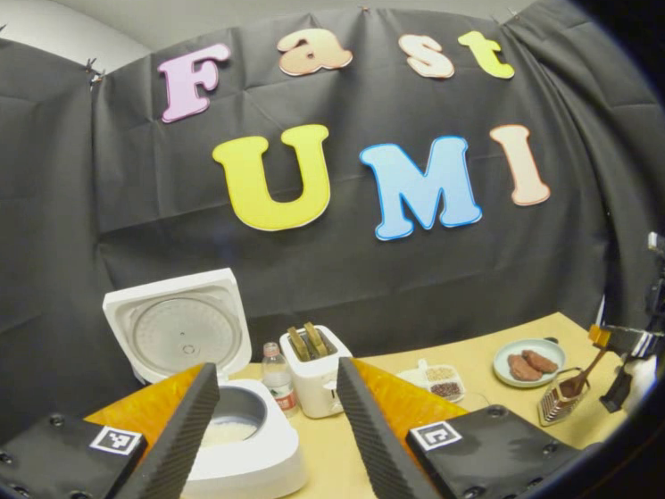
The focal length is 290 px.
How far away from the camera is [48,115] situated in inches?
20.14

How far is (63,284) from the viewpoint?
591 mm

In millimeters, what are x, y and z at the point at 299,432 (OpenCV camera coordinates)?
(-47, 467, 515)

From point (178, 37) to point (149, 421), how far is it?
2.950m

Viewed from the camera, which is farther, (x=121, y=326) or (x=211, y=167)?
(x=211, y=167)

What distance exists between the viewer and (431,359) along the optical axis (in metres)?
0.731

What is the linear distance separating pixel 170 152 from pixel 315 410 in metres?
0.963

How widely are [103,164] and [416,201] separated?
111.6cm

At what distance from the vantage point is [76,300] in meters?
0.630

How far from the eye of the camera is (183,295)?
0.431 m

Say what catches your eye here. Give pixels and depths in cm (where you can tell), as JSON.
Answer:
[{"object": "white rice cooker", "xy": [245, 441], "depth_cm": 32.3}, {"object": "small bottle", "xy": [278, 378], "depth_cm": 55.6}, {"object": "white toaster", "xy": [315, 370], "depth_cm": 53.0}, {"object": "light wooden table", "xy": [344, 486]}]

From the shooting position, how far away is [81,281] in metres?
0.672

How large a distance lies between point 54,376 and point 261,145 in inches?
41.29

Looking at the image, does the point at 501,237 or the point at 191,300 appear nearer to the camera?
the point at 191,300

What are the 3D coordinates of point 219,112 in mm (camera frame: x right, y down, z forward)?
(-348, -509, 774)

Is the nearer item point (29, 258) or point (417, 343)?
point (29, 258)

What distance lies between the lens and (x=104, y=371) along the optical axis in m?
0.660

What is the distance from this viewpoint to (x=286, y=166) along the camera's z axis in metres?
0.809
